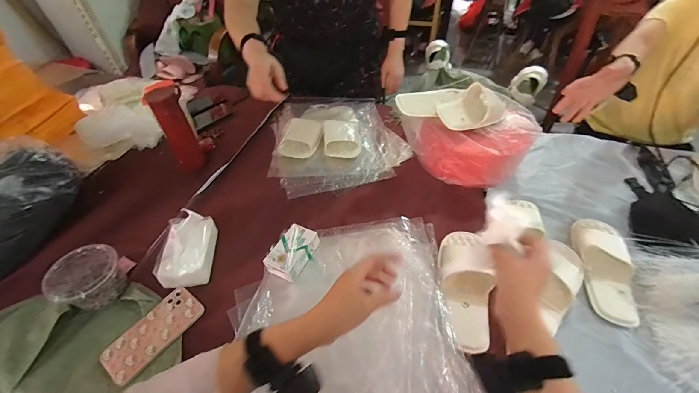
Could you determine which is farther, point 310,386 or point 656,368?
point 656,368

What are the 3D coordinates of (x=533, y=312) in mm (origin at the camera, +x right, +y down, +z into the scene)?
(212, 134, 350)

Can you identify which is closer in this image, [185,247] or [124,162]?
[185,247]

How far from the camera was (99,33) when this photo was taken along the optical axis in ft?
4.72

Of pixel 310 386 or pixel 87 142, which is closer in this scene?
pixel 310 386

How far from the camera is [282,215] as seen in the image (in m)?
0.69

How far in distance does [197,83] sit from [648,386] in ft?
6.16

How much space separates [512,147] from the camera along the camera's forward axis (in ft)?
2.32

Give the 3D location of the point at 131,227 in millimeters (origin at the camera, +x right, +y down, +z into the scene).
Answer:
(-519, 75, 723)

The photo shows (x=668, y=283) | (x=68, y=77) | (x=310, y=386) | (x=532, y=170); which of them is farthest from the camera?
(x=68, y=77)

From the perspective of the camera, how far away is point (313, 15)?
34.01 inches

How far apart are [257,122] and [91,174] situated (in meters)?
0.46

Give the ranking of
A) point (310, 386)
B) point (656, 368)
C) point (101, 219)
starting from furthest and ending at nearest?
point (101, 219) → point (656, 368) → point (310, 386)

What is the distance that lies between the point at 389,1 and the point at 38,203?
1.05 m

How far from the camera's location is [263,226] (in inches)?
26.34

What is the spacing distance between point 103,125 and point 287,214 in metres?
0.64

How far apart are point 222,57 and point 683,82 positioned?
5.719 ft

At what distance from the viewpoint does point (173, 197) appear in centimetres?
77.0

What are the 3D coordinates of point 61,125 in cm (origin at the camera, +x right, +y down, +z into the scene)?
(-82.0, -20.3, 86.5)

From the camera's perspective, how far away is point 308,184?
0.78m

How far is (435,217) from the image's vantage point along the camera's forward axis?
0.71 m

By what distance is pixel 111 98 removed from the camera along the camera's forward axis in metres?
0.92

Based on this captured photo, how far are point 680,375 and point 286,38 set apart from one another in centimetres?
113.2
